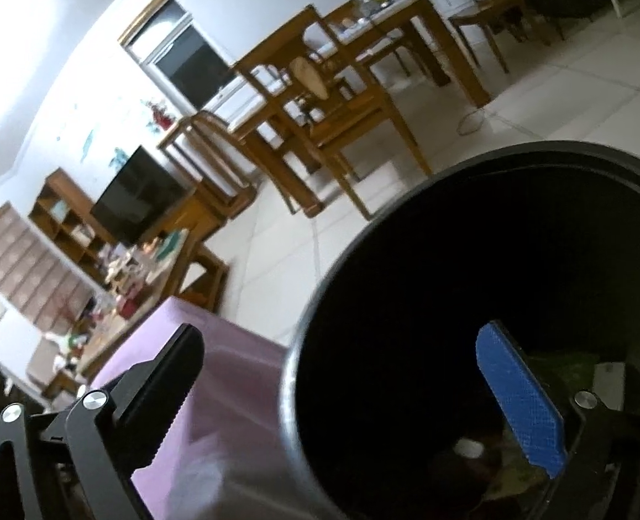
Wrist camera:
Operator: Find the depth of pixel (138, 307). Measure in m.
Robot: 2.10 m
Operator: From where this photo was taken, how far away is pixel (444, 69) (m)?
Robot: 2.59 m
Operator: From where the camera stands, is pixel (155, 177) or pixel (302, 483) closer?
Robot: Pixel (302, 483)
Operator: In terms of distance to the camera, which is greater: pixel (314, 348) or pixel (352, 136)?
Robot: Pixel (352, 136)
